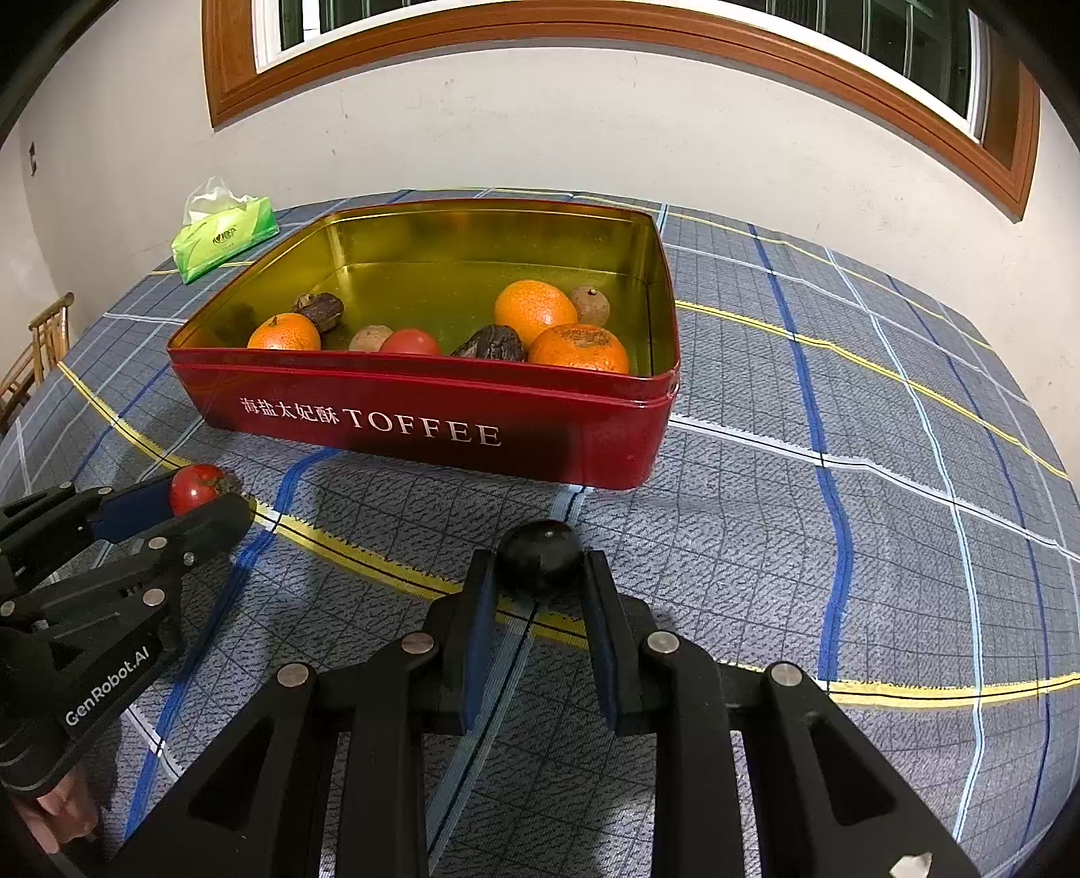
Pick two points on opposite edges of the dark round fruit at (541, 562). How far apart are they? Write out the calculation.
Physical size: about 2.0 cm
Edges: (531, 520), (549, 590)
Apparent size = sqrt((549 - 531)^2 + (590 - 520)^2) = 72 px
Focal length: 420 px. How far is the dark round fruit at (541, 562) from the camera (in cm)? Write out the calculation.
Depth = focal length * physical size / apparent size = 420 * 2.0 / 72 = 11.7 cm
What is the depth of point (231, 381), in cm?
14.0
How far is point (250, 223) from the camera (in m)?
0.339
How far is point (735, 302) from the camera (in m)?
0.249
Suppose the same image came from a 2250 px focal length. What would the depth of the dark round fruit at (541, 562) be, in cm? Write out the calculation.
Depth = focal length * physical size / apparent size = 2250 * 2.0 / 72 = 62.5 cm
